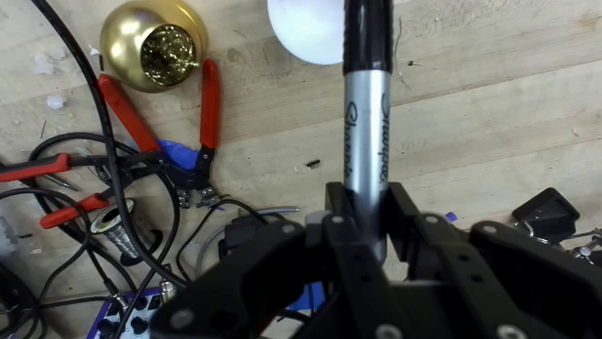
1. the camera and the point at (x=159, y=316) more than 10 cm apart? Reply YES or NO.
NO
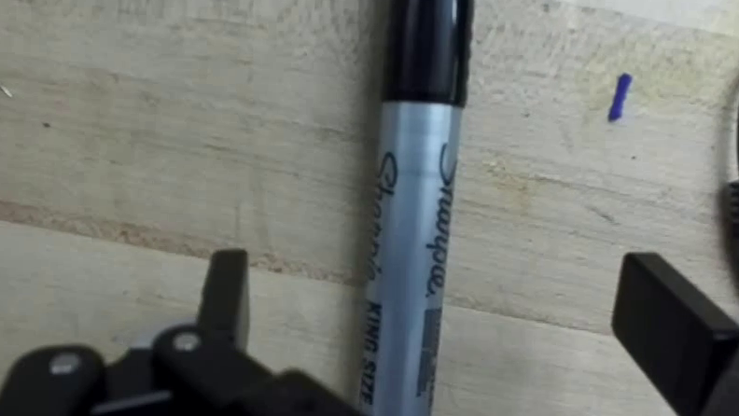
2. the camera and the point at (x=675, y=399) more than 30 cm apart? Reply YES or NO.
NO
